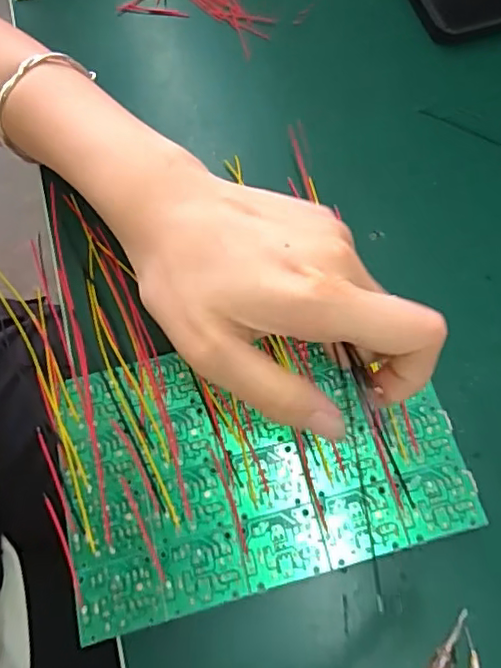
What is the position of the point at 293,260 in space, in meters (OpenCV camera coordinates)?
(0.015, -0.029, 0.208)

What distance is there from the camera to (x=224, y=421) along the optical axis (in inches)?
11.08

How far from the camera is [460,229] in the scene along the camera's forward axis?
318 millimetres

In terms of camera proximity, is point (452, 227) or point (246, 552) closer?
point (246, 552)

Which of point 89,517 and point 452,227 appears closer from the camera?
point 89,517

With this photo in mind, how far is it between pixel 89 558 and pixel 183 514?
0.042 metres

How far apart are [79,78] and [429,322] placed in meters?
0.205

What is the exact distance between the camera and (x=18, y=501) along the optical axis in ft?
1.276

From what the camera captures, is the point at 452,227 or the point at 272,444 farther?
the point at 452,227

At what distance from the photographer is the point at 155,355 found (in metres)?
0.286

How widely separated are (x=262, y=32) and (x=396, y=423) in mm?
249

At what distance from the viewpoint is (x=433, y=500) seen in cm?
27.8

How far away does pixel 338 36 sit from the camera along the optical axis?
338mm

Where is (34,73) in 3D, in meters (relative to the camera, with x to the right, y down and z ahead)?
(-0.108, -0.129, 0.252)

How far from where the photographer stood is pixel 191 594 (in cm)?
26.8

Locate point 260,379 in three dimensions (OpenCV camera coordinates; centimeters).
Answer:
(0.3, 1.2, 20.9)

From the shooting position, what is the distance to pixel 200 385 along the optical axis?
28.3 cm

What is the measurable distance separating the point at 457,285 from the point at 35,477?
0.278 meters

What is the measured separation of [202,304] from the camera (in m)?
0.209

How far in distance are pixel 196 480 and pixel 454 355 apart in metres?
0.142

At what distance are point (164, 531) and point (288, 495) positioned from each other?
0.056 m
